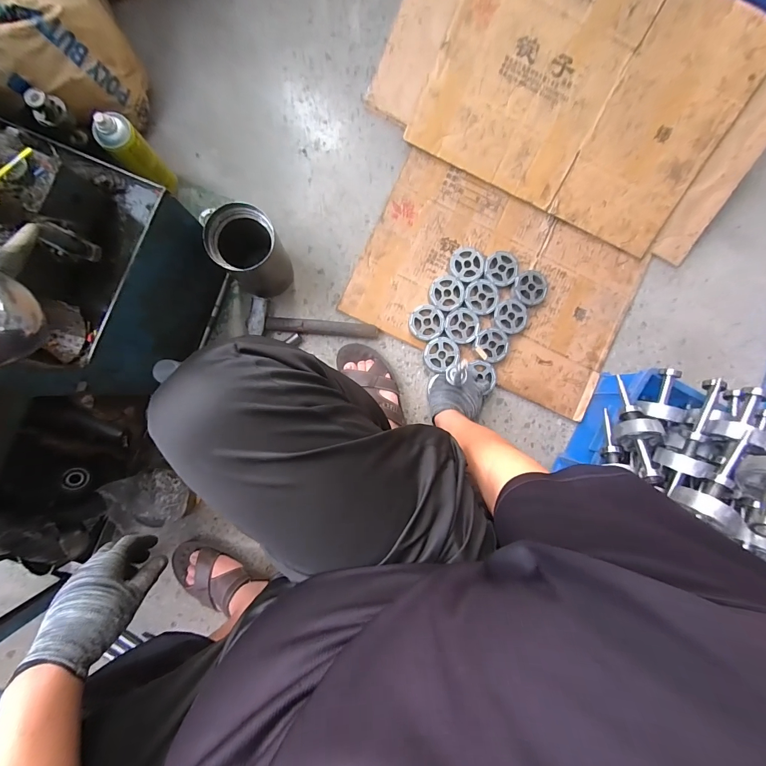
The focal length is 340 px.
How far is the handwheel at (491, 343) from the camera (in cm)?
76.7
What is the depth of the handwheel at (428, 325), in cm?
76.4
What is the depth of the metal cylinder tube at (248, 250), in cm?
67.7
